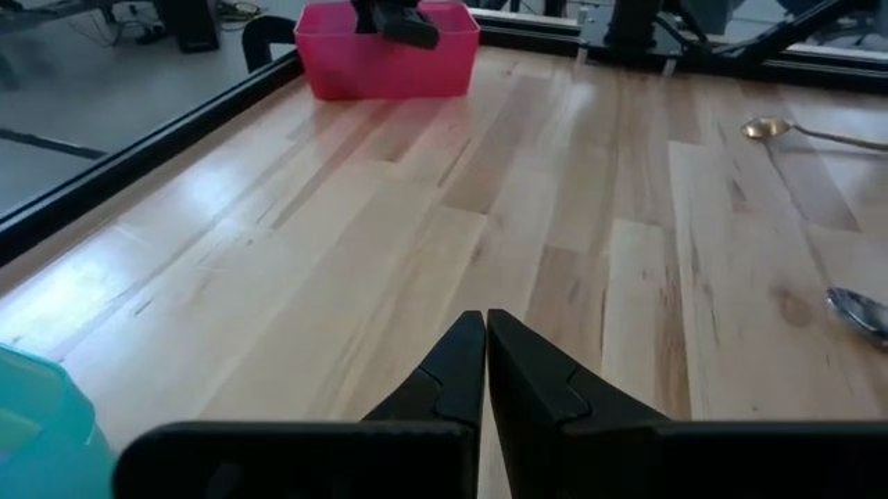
TCP lateral offset to the teal bin at (57, 456) = Left: 141 mm
wrist-cam gripper alignment to the pink bin at (362, 67) = Left: 97 mm, up: 78 mm
up-down alignment to the teal bin at (57, 456), tool frame = Down: 60 mm
the pink bin at (362, 67) ahead of fingertips along the tool axis = 396 mm
